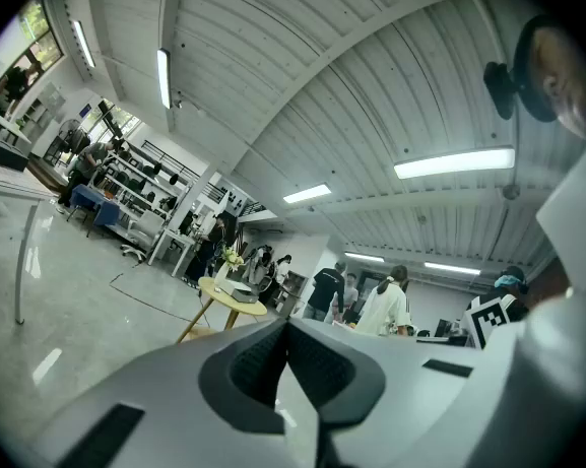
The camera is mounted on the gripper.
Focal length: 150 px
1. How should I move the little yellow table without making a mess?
Take the flowers and other items off the top first, then lift it with both hands.
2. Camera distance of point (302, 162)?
About 2.53 metres.
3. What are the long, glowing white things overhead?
Ceiling light fixtures
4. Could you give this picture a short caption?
Gripper's view of a busy workshop
